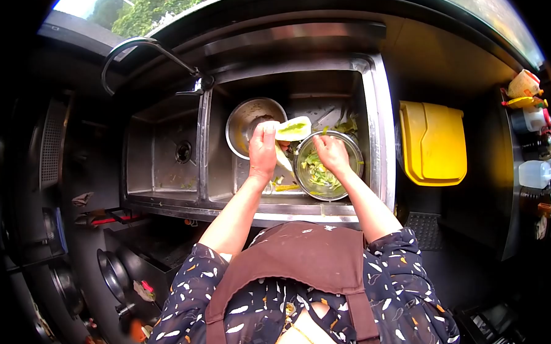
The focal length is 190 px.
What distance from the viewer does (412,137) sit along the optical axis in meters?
0.634

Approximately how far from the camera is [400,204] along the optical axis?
0.940 metres

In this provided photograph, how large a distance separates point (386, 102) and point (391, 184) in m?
0.240

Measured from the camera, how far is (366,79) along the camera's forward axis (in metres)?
0.477

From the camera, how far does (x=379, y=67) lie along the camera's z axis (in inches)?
18.00

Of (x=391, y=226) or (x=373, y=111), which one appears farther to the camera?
(x=373, y=111)

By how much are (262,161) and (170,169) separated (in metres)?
0.763

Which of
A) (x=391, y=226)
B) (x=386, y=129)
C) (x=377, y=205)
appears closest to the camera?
(x=391, y=226)

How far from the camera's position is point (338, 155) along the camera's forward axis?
41.7cm

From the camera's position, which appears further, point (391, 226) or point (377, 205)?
point (377, 205)

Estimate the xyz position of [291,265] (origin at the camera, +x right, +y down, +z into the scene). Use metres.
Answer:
(0.020, 0.119, 0.218)

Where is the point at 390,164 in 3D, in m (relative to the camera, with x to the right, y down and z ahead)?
(0.315, -0.026, 0.452)

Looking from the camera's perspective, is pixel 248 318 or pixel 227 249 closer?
pixel 248 318

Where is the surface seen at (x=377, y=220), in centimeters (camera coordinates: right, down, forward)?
(19.5, 8.9, 31.4)

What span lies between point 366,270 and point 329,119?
61.7 cm

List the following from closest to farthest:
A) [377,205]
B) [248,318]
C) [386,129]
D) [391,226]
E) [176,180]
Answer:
[248,318] → [391,226] → [377,205] → [386,129] → [176,180]

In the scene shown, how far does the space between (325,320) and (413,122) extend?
0.824 metres

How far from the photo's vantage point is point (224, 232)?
0.325 m

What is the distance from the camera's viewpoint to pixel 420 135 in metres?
0.622

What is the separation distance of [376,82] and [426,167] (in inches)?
17.54

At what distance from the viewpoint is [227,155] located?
0.741 m

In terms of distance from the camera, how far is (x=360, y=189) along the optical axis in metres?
0.366

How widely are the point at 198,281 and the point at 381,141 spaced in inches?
21.24
